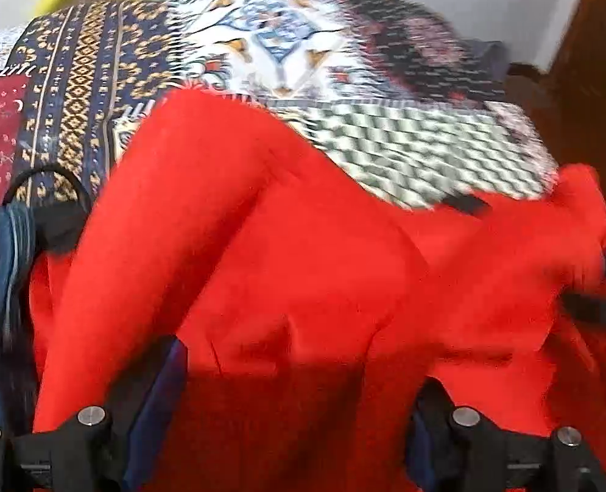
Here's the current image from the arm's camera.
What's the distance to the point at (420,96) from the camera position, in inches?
14.6 inches.
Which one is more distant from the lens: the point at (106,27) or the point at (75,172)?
The point at (106,27).
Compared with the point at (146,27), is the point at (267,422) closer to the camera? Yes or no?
Yes.
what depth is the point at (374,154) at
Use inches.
12.3 inches.
